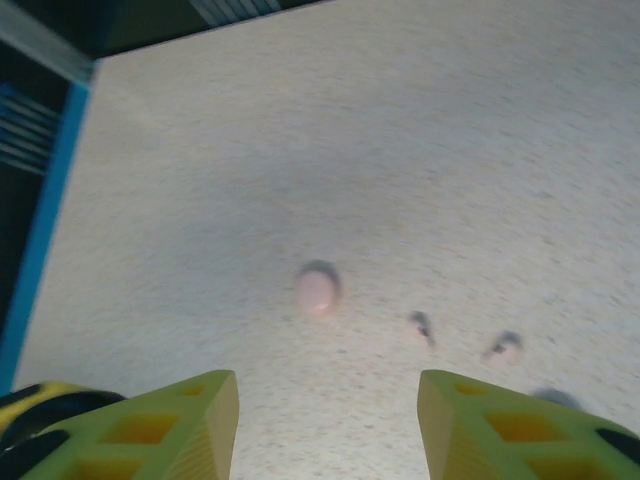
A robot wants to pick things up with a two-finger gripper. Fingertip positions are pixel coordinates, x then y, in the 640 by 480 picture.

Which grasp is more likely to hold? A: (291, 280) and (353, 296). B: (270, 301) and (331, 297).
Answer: A

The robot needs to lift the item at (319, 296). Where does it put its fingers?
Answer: [[310, 324], [329, 263]]

